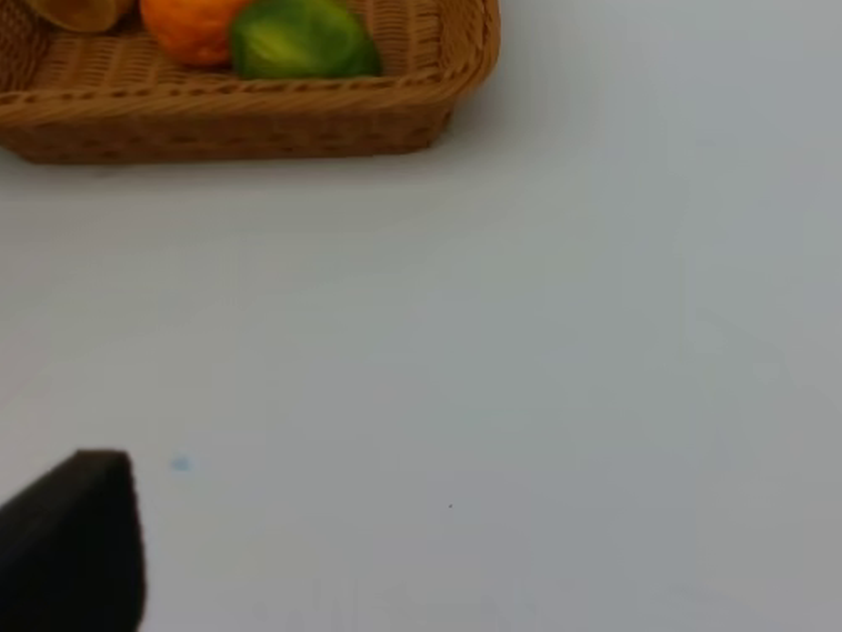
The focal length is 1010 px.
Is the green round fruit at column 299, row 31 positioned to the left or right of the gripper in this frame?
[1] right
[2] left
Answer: 2
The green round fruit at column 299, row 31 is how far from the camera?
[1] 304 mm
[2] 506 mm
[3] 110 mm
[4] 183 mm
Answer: 2
